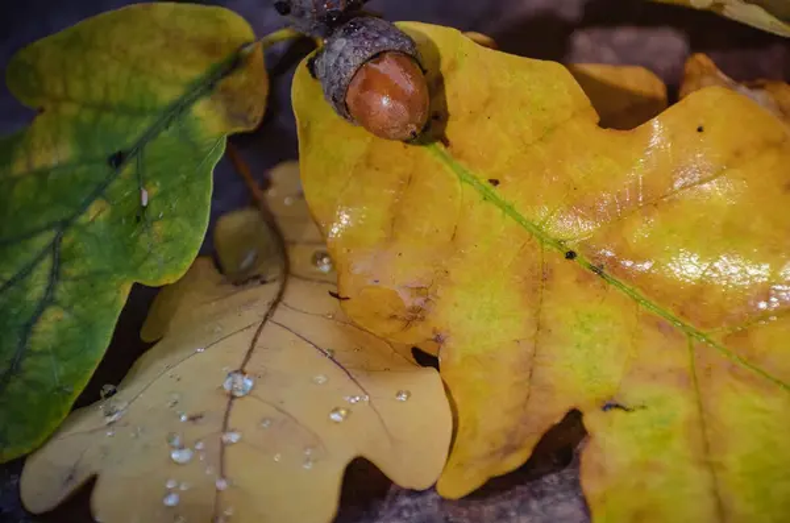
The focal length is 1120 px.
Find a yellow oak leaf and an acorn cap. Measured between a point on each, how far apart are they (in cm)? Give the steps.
Yellow oak leaf: at (620, 92), depth ≈ 20.0 cm
Acorn cap: at (356, 55), depth ≈ 17.6 cm
Difference in the image plane ≈ 4.6 cm
Depth difference = 20.0 - 17.6 = 2.4 cm
Total distance = sqrt(difference in the image plane^2 + depth difference^2) = sqrt(4.6^2 + 2.4^2) = 5.2 cm
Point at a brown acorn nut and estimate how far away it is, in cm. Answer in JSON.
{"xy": [374, 78], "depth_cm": 17.3}
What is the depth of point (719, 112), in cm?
17.3
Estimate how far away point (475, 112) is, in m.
0.182
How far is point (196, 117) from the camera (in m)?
0.193
